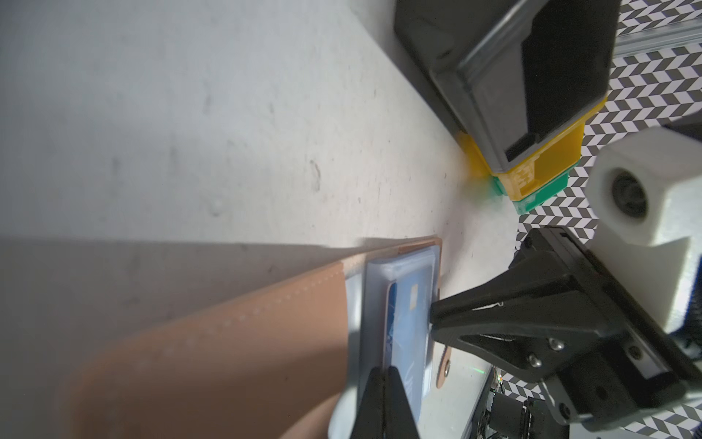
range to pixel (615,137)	629 mm
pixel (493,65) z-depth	80 mm
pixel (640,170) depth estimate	88 mm
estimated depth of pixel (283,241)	64 mm
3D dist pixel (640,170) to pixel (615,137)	787 mm
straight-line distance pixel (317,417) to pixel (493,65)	124 mm
